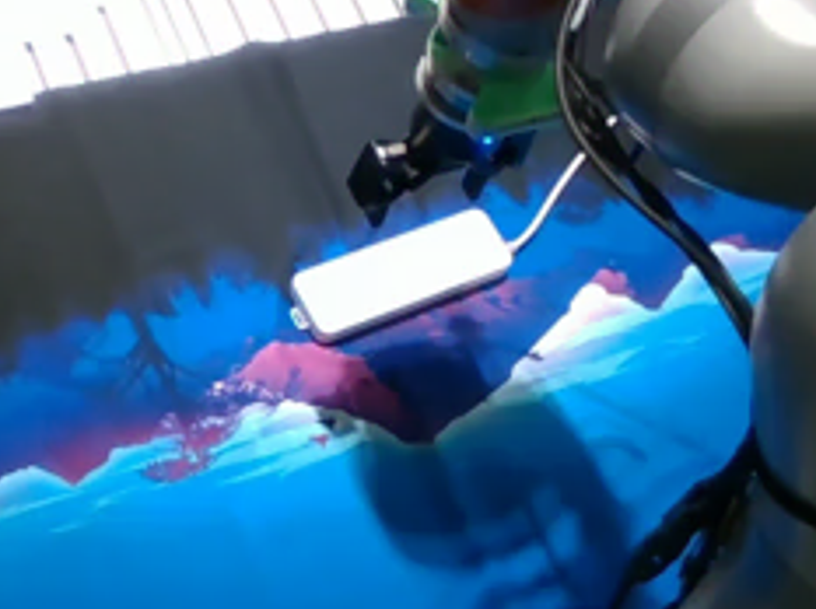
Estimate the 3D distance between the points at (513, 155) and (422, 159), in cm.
9.6
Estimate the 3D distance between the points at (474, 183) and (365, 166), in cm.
12.9
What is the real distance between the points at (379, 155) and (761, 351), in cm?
50.7
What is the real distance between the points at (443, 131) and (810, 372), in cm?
51.0
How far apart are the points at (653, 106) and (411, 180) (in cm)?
39.5
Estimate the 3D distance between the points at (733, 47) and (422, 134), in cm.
40.6
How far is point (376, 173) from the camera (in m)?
1.243
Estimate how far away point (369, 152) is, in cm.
124.7
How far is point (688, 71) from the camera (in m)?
0.848
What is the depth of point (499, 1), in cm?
104.2
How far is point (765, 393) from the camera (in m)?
0.785
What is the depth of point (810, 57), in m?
0.818
